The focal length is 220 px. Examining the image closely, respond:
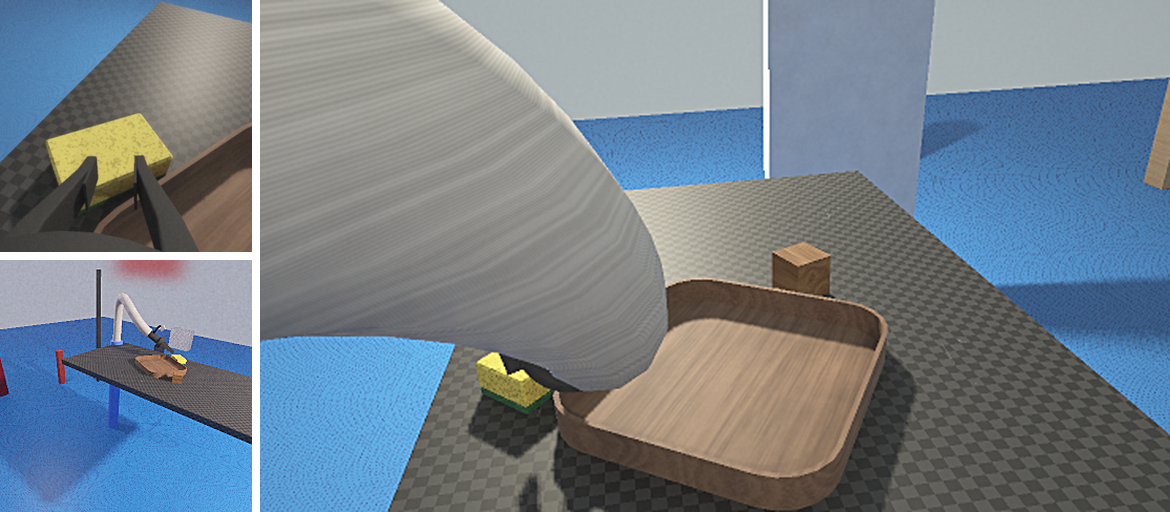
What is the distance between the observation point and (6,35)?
1893 millimetres

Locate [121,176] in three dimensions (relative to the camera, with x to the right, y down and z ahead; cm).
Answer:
(-0.3, 3.7, 16.0)

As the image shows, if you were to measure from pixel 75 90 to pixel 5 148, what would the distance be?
1005mm

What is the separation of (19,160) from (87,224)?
3.32 inches

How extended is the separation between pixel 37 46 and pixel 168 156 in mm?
1917

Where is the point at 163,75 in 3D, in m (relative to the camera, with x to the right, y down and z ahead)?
(0.052, -0.070, 0.310)

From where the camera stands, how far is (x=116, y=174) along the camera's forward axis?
0.161 meters

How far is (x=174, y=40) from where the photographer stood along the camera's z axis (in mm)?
391

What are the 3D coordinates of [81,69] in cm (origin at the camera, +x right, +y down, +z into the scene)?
(-32.2, -40.9, 163.5)

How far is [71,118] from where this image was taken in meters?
0.239

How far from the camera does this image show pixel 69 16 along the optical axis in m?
2.267

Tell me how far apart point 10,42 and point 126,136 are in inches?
78.14

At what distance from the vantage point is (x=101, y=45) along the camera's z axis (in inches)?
75.28

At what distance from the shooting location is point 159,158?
173 mm

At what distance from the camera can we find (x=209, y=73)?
325 mm

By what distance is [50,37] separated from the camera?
1937 mm
